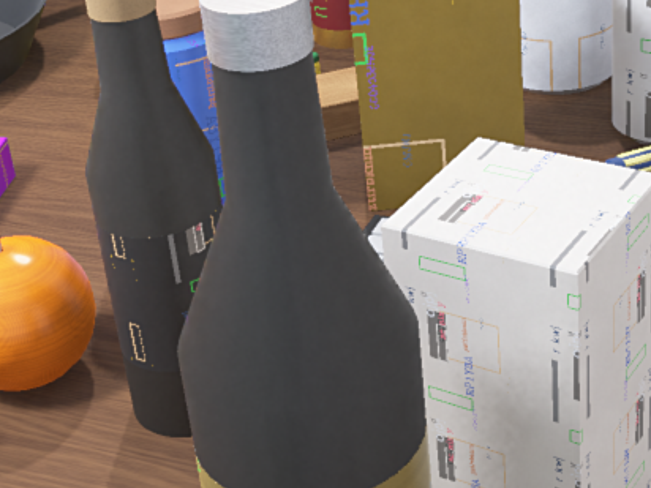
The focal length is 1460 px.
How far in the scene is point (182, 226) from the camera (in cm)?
66.0

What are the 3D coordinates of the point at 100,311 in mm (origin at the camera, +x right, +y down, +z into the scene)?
(-127, 38, 822)

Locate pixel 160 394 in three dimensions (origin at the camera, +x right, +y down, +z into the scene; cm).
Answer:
(-8.0, 7.2, 70.6)

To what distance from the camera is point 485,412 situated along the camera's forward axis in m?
0.515

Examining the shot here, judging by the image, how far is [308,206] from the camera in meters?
0.418

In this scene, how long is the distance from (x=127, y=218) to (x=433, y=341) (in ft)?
0.644

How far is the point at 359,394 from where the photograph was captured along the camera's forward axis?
42.8 centimetres

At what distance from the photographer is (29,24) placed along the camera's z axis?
1.093 meters

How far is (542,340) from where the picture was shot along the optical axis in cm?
48.3

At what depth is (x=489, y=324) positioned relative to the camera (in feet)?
1.618

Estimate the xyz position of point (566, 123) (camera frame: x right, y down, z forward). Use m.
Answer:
(0.159, -0.079, 0.960)

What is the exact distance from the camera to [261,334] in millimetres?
423

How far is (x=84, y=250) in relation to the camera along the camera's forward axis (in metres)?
0.881
